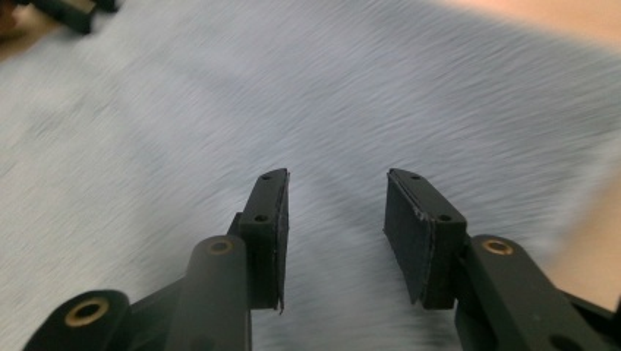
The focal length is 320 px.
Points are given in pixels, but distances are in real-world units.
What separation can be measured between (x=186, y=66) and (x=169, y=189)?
0.094 metres

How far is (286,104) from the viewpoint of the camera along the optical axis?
17.6 centimetres

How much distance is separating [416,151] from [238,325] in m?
0.117

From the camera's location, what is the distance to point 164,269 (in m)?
0.141

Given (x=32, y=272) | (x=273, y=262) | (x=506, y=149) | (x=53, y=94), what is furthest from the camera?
(x=53, y=94)

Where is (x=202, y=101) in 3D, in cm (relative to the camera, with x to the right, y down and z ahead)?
(-6.5, -4.5, 19.3)

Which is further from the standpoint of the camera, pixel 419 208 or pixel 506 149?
pixel 506 149

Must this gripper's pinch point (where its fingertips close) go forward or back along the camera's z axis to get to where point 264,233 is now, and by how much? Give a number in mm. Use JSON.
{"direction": "back", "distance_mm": 40}

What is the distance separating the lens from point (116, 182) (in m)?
0.178

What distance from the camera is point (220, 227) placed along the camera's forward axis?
0.148 meters

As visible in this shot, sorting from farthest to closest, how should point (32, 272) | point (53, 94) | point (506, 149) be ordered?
1. point (53, 94)
2. point (32, 272)
3. point (506, 149)

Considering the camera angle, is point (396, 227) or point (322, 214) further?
point (322, 214)

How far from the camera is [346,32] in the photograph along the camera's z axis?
19.4cm

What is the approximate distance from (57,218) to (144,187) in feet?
0.175

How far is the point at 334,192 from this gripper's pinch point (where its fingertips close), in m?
0.030

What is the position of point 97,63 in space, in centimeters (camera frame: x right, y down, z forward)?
(-16.4, -8.6, 24.3)

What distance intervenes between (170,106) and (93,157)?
5.6cm

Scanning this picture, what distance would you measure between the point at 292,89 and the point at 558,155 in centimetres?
12.9

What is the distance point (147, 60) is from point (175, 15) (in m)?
0.050

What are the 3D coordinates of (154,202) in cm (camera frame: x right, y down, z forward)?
(-8.1, 1.4, 16.5)

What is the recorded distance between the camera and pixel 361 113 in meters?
0.162

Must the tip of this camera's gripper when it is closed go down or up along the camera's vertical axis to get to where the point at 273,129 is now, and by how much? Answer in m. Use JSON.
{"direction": "up", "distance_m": 0.031}

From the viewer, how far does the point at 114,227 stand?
163 mm

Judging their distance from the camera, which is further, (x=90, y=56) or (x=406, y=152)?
(x=90, y=56)

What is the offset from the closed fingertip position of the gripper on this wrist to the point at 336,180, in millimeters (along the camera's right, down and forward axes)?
(3, -4, 34)

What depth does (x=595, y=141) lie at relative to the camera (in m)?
0.128

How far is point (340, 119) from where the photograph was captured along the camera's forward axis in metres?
0.163
